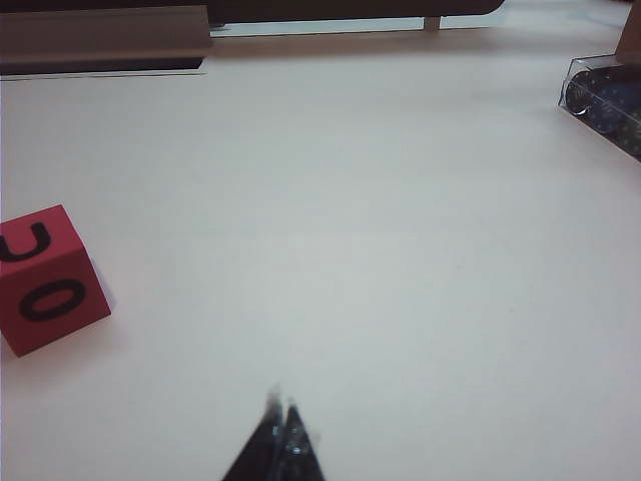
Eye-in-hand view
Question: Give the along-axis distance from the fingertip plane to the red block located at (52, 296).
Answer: Roughly 12 centimetres.

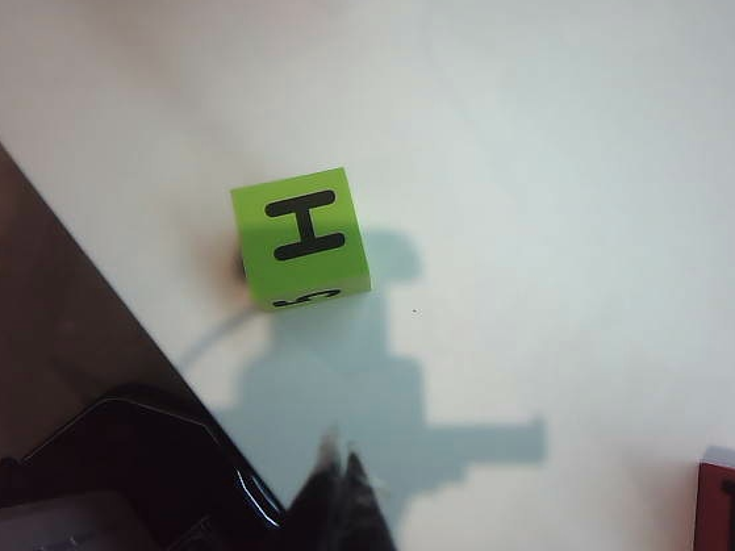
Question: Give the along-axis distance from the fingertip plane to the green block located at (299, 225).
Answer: Roughly 16 centimetres.

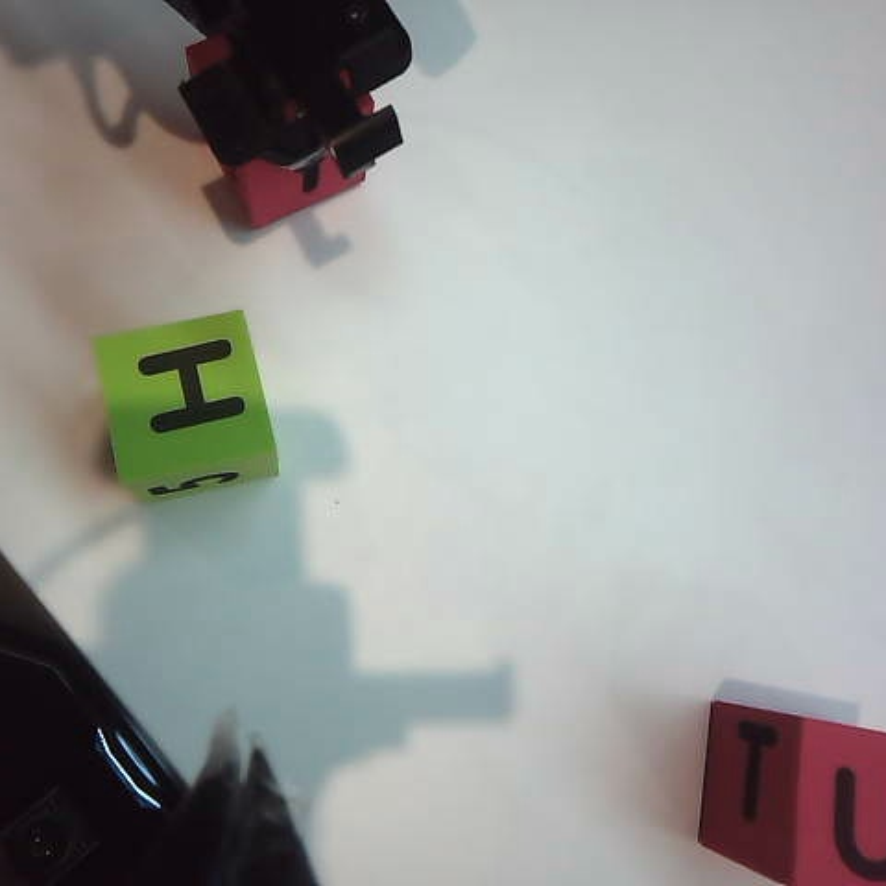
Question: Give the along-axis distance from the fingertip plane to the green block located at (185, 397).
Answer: Roughly 18 centimetres.

